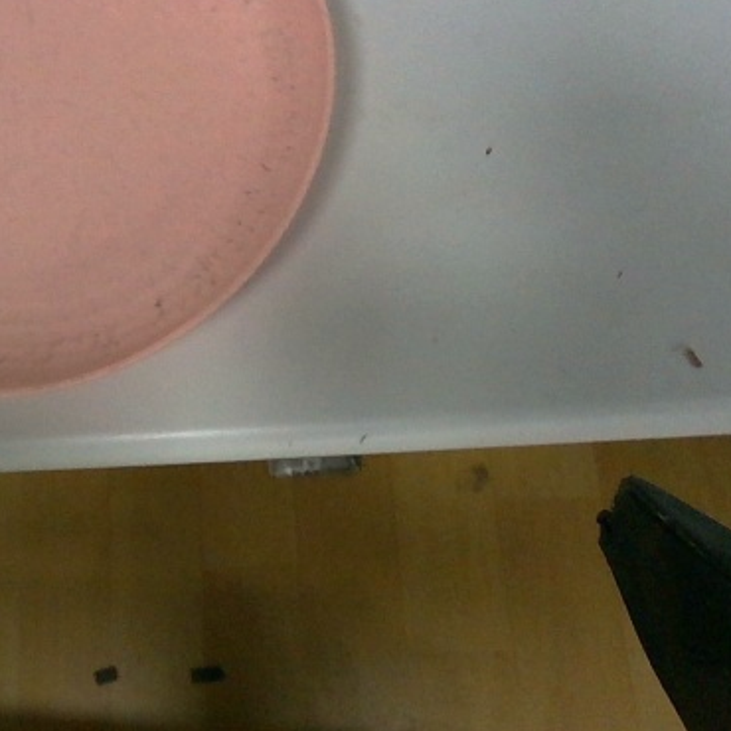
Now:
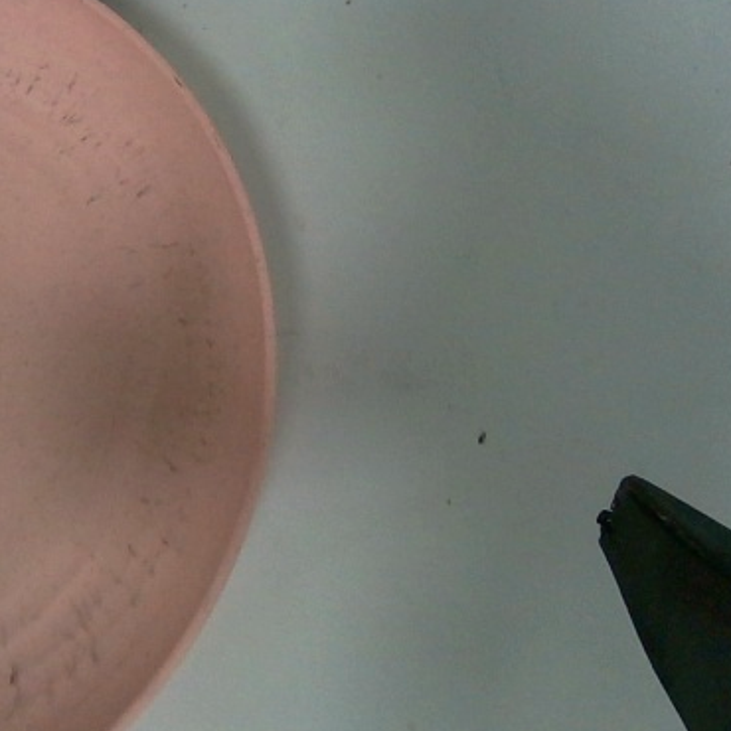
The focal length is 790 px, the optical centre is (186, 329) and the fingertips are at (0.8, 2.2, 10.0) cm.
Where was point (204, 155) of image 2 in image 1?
out of view
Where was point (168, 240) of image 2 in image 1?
[265, 28]
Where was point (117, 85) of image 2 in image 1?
out of view
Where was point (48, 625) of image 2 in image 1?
[182, 272]
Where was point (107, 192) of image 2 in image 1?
[224, 3]
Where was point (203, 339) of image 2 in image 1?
[288, 86]
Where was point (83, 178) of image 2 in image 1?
out of view
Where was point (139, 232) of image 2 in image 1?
[245, 26]
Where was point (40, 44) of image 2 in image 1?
out of view
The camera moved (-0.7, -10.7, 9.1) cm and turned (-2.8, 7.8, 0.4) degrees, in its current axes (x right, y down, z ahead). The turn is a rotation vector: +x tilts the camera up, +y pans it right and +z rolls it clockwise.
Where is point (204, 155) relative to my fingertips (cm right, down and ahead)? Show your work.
Same point in image 1: out of view, so can't triangulate
Depth by eye ≈ 19.5 cm
Right of the camera = (x - centre x) × depth / focal length = (204 - 186) × 19.5 / 790 = 0.4 cm
Down from the camera = (y - centre y) × depth / focal length = (155 - 329) × 19.5 / 790 = -4.3 cm
Offset = (right, down, depth) - fingertips = (0.4, -4.3, 19.5) - (0.8, 2.2, 10.0) = (-0.4, -6.5, 9.5) cm
Would closing now pinch that exact spot? no
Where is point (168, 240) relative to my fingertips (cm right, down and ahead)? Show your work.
Same point in image 1: (265, 28)
Lens distortion: small
With the camera's turn undone = (265, 28) rotated by (2.8, -7.8, -0.4) degrees = (155, -16)
Parallax in y = -16 - 240 = -256 px
Pixels from centre = -16 - 329 = -345 px
Depth = (focal length × move down - pixels from centre × move ahead) / parallax = (790 × (-10.7) - (-345) × 9.1) / (-256) = (-8453 - (-3139.5)) / (-256) = -5313.5 / (-256) = 20.8 cm
Right of the camera = (x - centre x) × depth / focal length = (168 - 186) × 20.8 / 790 = -0.5 cm
Down from the camera = (y - centre y) × depth / focal length = (240 - 329) × 20.8 / 790 = -2.3 cm
Offset = (right, down, depth) - fingertips = (-0.5, -2.3, 20.8) - (0.8, 2.2, 10.0) = (-1.3, -4.5, 10.8) cm
Would closing now pinch that exact spot? no
